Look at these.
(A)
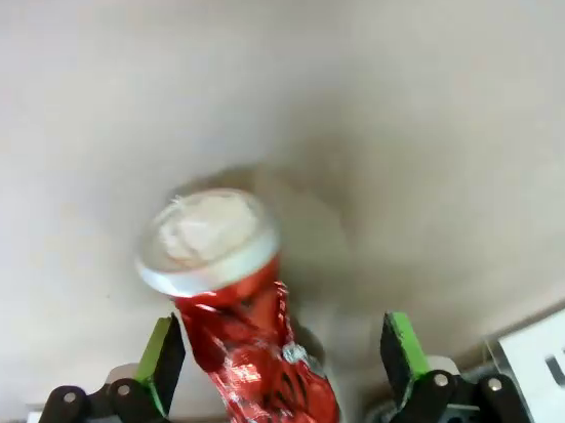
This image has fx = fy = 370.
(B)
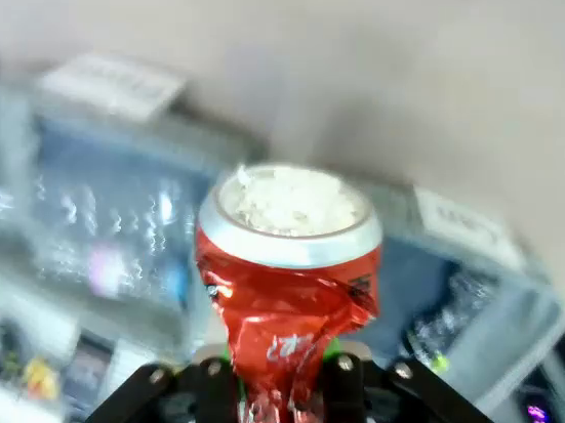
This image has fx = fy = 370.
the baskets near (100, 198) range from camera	36.0 cm
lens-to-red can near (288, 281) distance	8.9 cm
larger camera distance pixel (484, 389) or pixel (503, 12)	pixel (484, 389)
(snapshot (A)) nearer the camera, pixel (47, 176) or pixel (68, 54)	pixel (68, 54)
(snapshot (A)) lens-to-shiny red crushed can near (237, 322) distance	12.1 cm
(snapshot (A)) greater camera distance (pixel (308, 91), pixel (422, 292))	pixel (422, 292)
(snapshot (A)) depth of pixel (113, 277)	16.0 cm
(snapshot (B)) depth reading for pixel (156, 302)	39.3 cm
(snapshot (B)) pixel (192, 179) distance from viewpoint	34.1 cm
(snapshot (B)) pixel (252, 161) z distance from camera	31.5 cm
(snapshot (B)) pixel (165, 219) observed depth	36.2 cm
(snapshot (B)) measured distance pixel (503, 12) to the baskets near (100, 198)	44.1 cm
